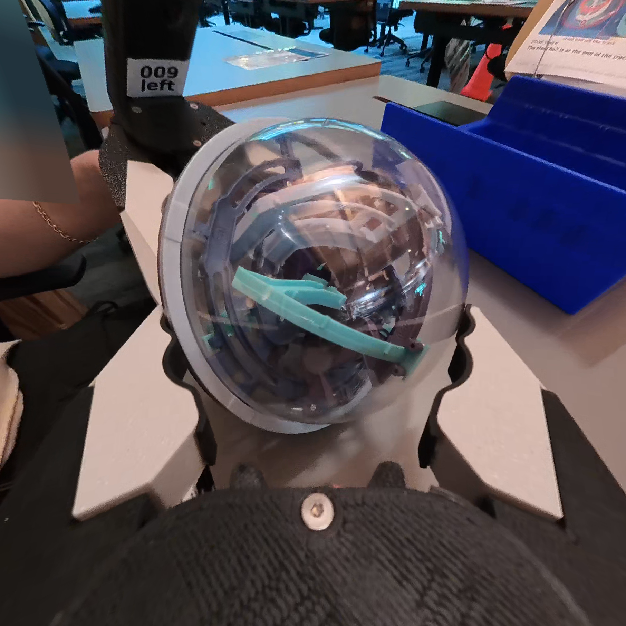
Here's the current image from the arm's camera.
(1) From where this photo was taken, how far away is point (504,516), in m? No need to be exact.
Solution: 0.05
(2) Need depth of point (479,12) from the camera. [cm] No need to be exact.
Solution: 141
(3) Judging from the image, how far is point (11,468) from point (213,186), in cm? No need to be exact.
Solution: 30
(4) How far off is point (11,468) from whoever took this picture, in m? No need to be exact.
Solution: 0.23
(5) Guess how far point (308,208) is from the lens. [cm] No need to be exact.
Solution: 10
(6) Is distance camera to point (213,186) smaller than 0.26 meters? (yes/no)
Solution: yes
